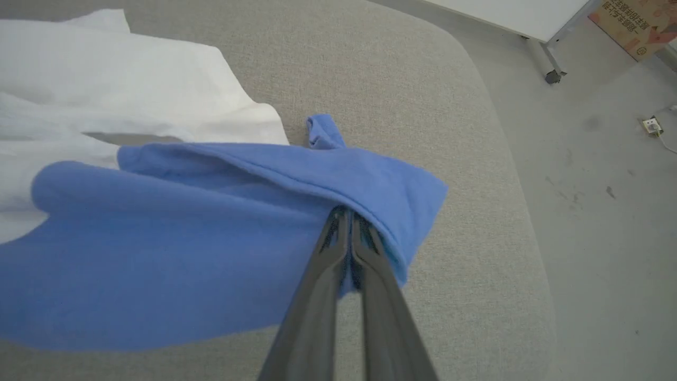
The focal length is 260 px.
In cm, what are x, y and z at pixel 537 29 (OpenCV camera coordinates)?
(83.9, -68.1, 106.6)

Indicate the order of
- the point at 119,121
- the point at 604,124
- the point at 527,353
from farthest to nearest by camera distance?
the point at 604,124
the point at 527,353
the point at 119,121

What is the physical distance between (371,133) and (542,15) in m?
1.268

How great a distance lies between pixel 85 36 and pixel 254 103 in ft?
0.422

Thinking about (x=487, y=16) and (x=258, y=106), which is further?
(x=487, y=16)

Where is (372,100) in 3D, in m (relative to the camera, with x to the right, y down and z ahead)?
(0.036, -0.096, 0.279)

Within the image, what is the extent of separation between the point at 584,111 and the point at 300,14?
5.075 ft

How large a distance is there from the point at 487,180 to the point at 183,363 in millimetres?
310

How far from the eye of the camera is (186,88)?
0.658 ft

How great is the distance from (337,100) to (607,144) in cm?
154.2

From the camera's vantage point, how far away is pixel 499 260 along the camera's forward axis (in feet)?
0.796

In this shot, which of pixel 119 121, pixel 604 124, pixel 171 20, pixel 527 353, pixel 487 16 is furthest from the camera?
pixel 604 124

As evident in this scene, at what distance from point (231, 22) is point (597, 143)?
1553 mm

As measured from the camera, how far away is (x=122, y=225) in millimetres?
128

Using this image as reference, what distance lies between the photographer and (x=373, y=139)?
25.5 centimetres

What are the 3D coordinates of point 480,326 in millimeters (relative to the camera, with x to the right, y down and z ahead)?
(114, 110, 207)

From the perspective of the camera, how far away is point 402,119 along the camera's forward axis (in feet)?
0.926

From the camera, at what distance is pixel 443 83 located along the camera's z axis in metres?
0.343

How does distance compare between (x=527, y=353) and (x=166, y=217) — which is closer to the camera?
(x=166, y=217)

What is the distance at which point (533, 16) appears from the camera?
1014 mm

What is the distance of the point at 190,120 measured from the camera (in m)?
0.193

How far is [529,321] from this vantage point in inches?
8.84

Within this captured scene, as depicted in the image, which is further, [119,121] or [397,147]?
[397,147]
